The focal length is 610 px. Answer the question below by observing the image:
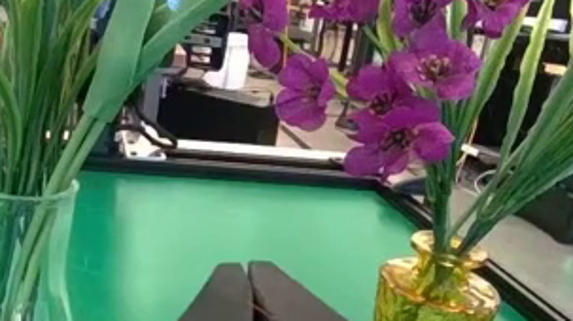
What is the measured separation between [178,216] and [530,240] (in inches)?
121.37

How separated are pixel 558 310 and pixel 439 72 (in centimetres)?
37.5

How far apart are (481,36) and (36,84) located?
0.186 m

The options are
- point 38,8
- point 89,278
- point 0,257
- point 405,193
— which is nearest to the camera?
point 38,8

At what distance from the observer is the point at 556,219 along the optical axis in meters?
3.497

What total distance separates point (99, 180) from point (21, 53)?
48.1 cm

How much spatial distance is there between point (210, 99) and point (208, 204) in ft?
6.987

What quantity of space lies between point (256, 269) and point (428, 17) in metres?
0.190

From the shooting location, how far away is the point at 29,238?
9.71 inches

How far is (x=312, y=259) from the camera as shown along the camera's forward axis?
1.903ft

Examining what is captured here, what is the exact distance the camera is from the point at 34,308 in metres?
0.259

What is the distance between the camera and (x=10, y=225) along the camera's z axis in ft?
0.797

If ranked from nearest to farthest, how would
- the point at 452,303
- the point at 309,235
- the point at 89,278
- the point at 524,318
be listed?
the point at 452,303
the point at 89,278
the point at 524,318
the point at 309,235

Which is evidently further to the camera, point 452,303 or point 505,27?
point 452,303

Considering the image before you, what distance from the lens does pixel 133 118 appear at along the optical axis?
0.802 metres

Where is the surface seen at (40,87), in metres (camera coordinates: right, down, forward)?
(-0.097, -0.029, 0.231)

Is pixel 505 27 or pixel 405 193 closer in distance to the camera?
pixel 505 27

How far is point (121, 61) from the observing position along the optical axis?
22.1 centimetres

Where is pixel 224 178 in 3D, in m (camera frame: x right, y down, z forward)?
(-0.081, 0.023, 0.768)

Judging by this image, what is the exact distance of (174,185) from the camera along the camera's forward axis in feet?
2.320

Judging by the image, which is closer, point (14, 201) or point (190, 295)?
point (14, 201)

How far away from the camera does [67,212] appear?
25.6 cm

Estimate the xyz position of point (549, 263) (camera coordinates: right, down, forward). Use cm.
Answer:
(120.7, 49.0, 310.7)
